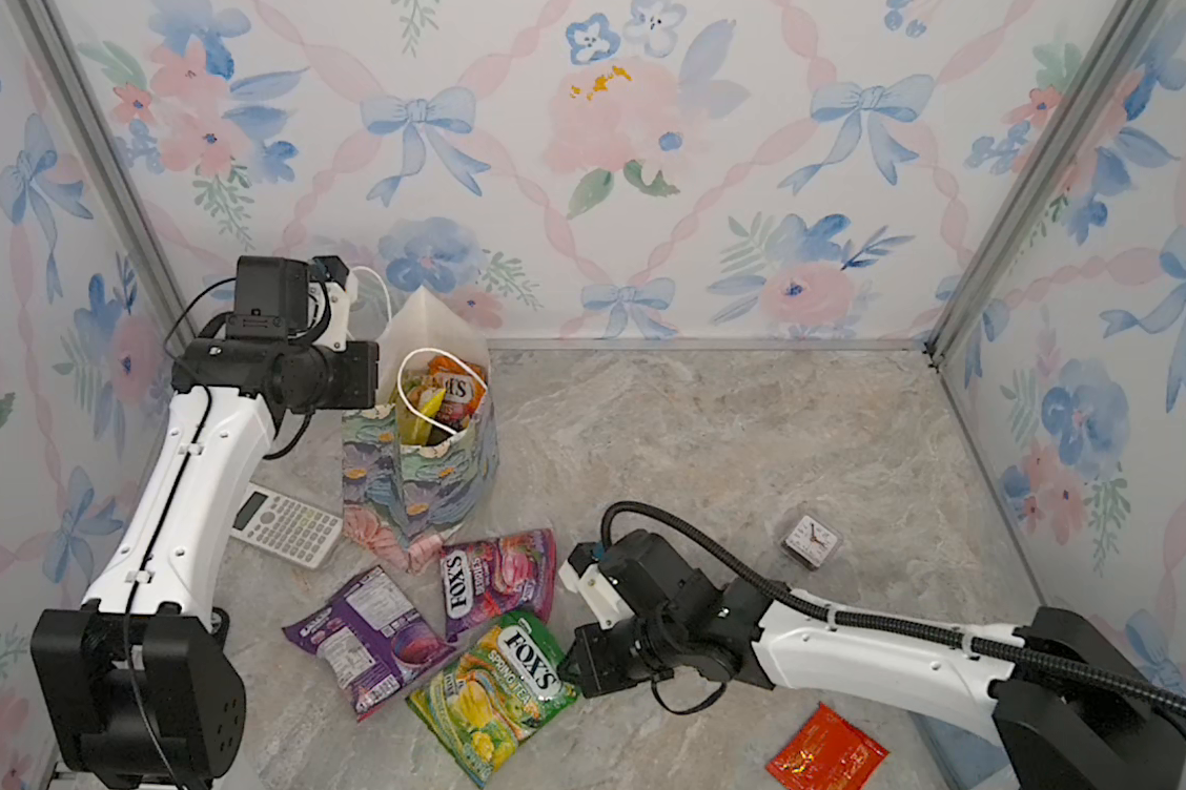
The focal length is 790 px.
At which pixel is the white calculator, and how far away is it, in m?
(302, 533), 1.001 m
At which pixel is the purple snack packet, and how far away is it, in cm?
(371, 637), 89.1 cm
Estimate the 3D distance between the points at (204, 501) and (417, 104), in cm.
65.2
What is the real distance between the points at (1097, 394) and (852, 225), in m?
0.371
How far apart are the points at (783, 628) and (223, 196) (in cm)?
89.8
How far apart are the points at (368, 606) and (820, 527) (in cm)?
57.4
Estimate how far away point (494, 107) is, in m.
0.974
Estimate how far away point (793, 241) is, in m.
1.127
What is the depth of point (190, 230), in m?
1.106
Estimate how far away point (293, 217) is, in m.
1.093
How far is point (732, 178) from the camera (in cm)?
105.1
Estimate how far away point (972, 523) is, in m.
1.037
